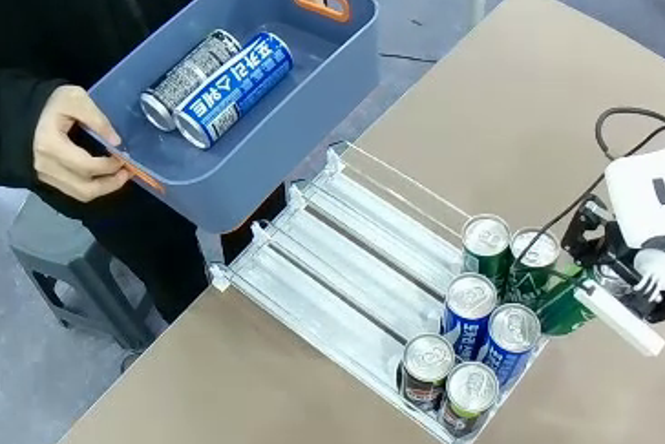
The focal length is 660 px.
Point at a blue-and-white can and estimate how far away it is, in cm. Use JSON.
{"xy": [470, 304], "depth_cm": 64.1}
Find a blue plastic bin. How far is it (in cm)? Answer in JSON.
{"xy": [218, 185], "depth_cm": 57.7}
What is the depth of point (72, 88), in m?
0.59
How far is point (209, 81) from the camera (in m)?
0.62
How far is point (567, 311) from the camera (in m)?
0.63
